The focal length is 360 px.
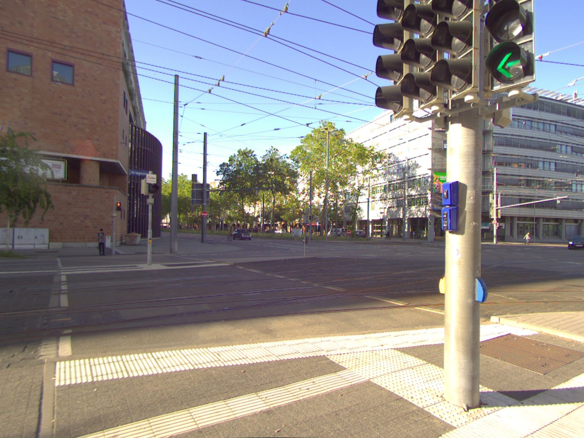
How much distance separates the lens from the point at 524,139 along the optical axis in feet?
210

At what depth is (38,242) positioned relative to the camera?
24158mm

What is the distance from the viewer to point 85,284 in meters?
8.68

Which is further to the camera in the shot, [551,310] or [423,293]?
[423,293]

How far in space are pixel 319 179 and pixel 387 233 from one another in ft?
50.8

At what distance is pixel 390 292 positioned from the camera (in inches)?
331

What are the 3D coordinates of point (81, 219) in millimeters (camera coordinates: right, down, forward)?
(-15721, 43, 26139)

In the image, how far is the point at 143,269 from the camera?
11726 mm

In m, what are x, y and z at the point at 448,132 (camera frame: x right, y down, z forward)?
(1.33, -0.71, 3.14)

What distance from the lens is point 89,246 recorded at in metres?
25.2

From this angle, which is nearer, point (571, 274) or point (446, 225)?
point (446, 225)

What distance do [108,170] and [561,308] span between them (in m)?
34.1

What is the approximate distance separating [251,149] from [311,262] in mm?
53252

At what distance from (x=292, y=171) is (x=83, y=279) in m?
47.0

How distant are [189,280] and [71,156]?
71.7 feet

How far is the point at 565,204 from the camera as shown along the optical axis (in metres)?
67.6

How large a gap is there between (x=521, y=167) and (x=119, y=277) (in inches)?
2758

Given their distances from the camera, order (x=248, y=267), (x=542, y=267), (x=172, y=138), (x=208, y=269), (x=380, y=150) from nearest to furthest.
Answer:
1. (x=208, y=269)
2. (x=248, y=267)
3. (x=542, y=267)
4. (x=172, y=138)
5. (x=380, y=150)

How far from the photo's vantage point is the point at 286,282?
31.7 feet

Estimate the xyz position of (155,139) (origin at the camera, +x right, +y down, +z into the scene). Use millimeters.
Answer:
(-16544, -9277, 42911)

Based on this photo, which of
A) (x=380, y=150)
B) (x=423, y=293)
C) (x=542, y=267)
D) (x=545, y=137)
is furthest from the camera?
(x=545, y=137)

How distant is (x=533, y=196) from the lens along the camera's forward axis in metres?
64.6
